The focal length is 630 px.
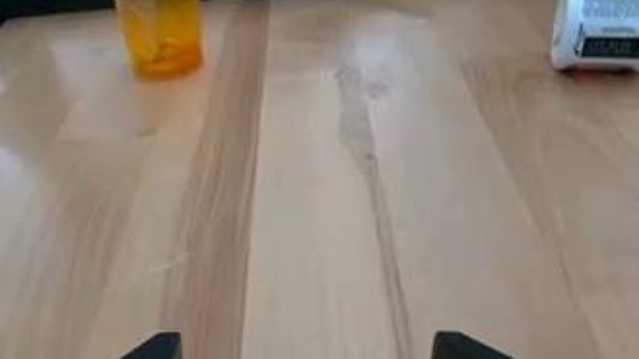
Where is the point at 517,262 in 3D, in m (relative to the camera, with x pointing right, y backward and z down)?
(0.060, -0.199, 0.026)

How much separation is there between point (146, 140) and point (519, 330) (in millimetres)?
174

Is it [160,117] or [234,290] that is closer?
[234,290]

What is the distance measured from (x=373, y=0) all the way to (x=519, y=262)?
0.248m

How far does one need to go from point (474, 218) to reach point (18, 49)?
302mm

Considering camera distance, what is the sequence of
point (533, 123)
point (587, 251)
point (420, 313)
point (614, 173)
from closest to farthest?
1. point (420, 313)
2. point (587, 251)
3. point (614, 173)
4. point (533, 123)

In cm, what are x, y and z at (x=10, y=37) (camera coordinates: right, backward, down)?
(-19.9, -39.7, -9.2)

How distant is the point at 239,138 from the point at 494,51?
0.461 feet

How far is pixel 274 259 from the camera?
8.04 inches

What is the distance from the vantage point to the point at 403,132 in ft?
0.882

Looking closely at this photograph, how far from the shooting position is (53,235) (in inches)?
8.62

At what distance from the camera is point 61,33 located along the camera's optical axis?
15.66 inches

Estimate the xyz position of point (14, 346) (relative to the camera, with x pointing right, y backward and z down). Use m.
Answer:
(-0.090, -0.174, 0.049)

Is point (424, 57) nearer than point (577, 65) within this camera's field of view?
No

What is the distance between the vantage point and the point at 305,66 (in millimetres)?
330

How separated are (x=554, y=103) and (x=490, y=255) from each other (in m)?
0.108

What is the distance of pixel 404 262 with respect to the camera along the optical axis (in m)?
0.200

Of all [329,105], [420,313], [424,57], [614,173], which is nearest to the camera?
[420,313]

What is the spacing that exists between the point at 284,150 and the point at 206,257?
0.233 ft

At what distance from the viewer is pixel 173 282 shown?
196 millimetres

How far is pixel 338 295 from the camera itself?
0.188m

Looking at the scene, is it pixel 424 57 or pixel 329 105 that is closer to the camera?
pixel 329 105

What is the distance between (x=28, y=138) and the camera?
0.282 m
